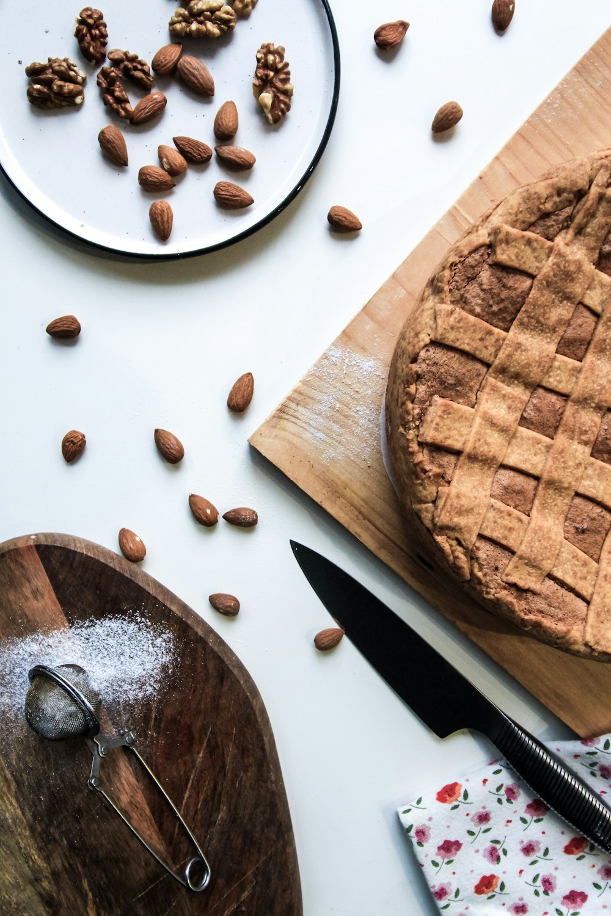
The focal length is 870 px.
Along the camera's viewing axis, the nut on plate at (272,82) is 16.9 inches out.
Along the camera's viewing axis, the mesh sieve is 16.4 inches out.
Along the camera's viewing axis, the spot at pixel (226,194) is 17.0 inches out.
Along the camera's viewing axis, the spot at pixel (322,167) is 17.6 inches out.
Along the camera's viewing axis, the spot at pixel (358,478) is 17.4 inches out.
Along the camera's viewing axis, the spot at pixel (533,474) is 15.5 inches out.
